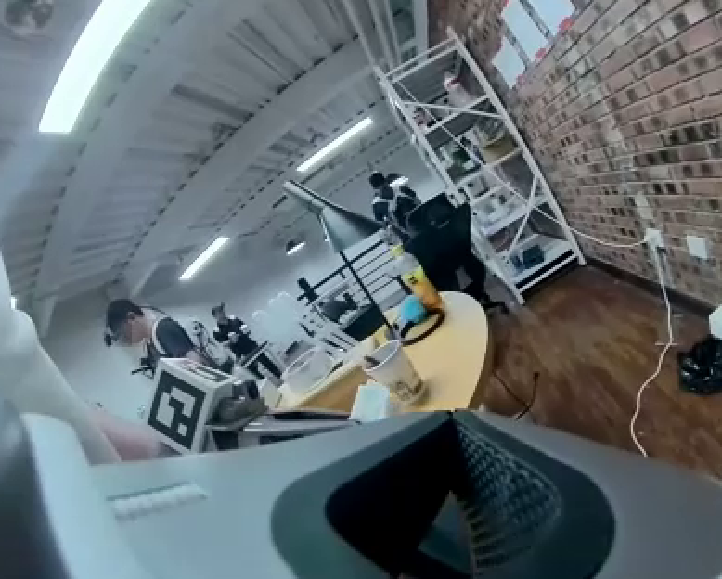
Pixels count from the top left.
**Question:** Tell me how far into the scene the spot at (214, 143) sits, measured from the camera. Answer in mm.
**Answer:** Approximately 3223mm

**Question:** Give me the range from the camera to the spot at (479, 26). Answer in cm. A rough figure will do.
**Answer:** Approximately 114cm

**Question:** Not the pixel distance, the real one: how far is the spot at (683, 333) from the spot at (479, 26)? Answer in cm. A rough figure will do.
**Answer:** Approximately 197cm

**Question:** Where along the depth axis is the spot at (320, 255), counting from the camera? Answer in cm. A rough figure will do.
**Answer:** Approximately 461cm

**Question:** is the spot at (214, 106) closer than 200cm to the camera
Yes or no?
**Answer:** No

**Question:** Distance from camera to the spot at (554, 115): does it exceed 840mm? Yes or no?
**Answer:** Yes

